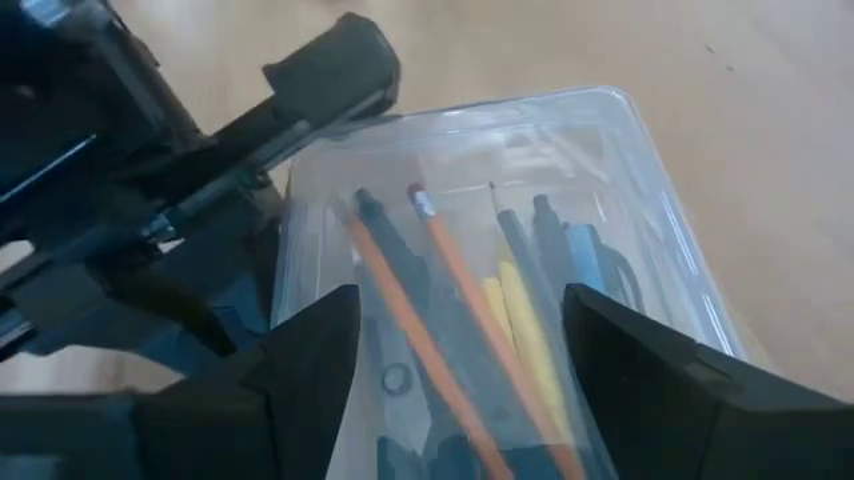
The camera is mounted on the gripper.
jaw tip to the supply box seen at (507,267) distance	5 cm
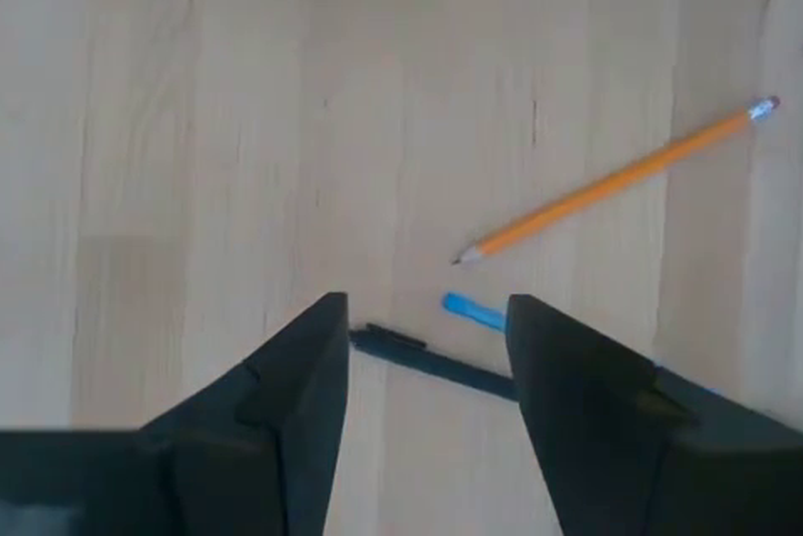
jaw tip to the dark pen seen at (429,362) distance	16 cm
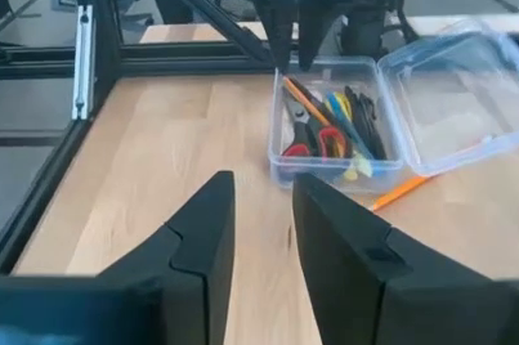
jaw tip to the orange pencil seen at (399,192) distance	32 cm
